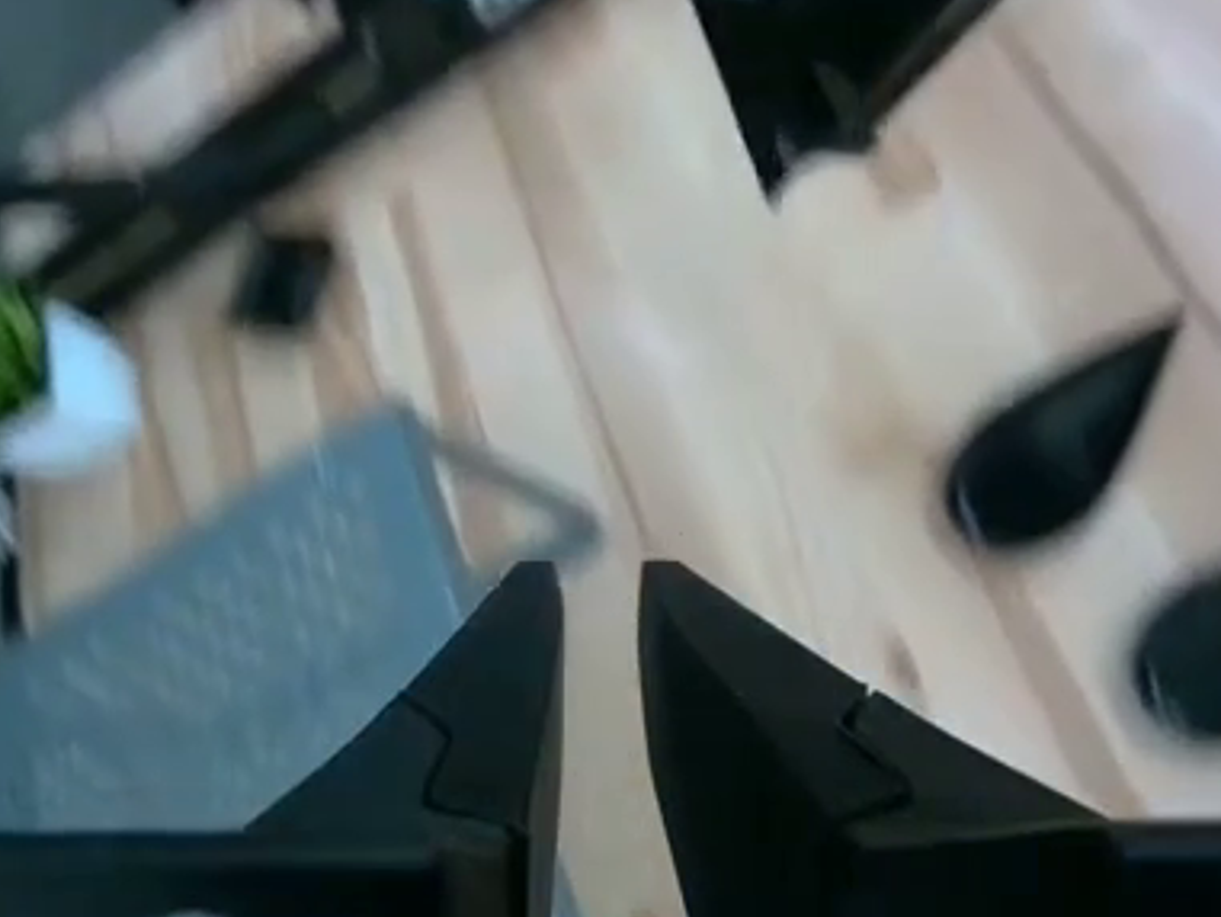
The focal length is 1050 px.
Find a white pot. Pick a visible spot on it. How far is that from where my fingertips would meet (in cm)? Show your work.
Where the fingertips would meet: at (619, 616), depth: about 10.9 cm
White pot: at (81, 424), depth: about 56.8 cm
Ahead = object depth - fingertip depth = 56.8 - 10.9 = 45.9 cm
Right of the fingertips: about -24.9 cm
Down from the fingertips: about -2.6 cm
Straight-line distance = sqrt(ahead^2 + right^2 + down^2) = sqrt(45.9^2 + (-24.9)^2 + (-2.6)^2) = 52.3 cm
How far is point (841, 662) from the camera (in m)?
0.371
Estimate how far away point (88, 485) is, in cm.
61.4
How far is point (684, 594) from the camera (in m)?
0.097
